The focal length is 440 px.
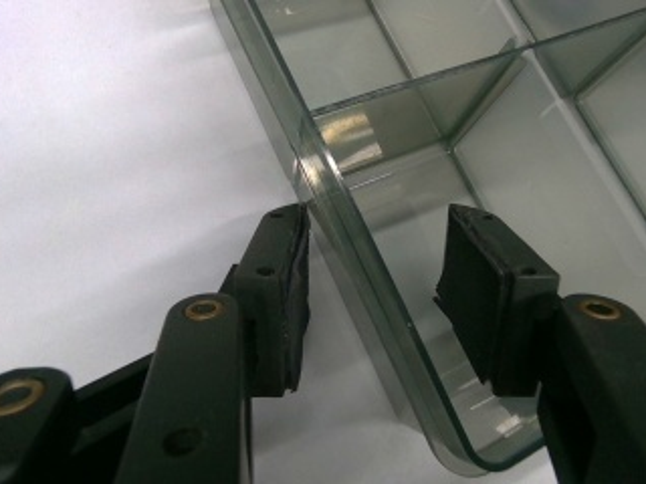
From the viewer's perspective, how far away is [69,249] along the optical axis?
10.5 centimetres

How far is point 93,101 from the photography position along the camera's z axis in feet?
0.382

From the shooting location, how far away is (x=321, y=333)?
10.7 cm

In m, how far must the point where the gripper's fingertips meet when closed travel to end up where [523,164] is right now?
0.038

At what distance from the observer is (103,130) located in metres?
0.115

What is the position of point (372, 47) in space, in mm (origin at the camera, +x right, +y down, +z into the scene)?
(15, -59, 131)

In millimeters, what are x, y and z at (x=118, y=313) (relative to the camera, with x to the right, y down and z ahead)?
(-47, 16, 103)

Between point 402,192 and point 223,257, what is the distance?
50 mm

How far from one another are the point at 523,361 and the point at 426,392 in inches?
0.63

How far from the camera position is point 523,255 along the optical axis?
0.068 meters

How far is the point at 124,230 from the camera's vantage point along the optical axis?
0.108 m

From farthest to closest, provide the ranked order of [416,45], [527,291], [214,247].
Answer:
1. [416,45]
2. [214,247]
3. [527,291]

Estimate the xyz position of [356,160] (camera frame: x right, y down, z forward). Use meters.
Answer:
(0.008, -0.020, 0.108)

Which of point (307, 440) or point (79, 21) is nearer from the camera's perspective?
point (307, 440)

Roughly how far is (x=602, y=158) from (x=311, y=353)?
0.106 metres

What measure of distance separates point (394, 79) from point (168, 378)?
108mm

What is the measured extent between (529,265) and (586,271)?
0.120ft

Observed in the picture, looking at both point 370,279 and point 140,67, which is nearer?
point 370,279

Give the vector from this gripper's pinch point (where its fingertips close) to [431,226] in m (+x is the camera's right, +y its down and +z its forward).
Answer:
(0.013, -0.006, 0.006)

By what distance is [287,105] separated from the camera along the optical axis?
0.081m

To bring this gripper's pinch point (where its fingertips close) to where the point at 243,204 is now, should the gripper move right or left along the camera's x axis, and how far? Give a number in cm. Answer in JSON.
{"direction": "left", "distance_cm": 3.7}

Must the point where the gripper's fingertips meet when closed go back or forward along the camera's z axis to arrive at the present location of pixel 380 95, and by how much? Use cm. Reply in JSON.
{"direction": "back", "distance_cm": 3.2}

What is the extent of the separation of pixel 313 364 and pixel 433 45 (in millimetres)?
102

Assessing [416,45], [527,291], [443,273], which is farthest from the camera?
[416,45]

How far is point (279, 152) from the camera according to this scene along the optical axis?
4.56 inches

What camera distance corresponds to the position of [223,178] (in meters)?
0.115

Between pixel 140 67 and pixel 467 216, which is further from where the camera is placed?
pixel 140 67
